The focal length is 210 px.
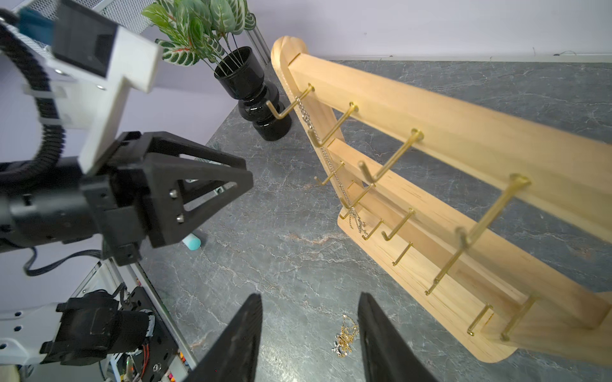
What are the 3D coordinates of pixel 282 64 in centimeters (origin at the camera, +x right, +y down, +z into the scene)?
(-1.7, -7.9, 15.0)

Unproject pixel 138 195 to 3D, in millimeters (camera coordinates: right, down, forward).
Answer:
(-112, 6, 142)

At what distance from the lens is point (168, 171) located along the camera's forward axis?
147 mm

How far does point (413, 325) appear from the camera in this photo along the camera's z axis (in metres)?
0.28

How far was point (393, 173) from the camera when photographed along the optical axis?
0.589 ft

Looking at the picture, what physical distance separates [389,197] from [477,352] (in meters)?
0.20

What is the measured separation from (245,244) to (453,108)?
41.5 centimetres

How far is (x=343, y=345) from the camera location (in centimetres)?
29.3

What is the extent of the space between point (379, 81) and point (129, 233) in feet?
0.56

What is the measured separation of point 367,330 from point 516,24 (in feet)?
1.78

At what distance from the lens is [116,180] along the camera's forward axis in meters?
0.14

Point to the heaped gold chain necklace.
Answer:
(346, 333)

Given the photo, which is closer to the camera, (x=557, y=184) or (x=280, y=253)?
(x=557, y=184)

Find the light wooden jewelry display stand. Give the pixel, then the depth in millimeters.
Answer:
(464, 142), 85 millimeters

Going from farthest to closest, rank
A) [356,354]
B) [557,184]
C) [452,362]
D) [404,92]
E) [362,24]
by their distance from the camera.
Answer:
[362,24], [356,354], [452,362], [404,92], [557,184]

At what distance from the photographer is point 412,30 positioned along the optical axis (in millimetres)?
467

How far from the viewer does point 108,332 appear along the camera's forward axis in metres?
0.34

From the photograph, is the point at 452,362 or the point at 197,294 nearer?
the point at 452,362

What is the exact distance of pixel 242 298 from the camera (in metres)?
0.38
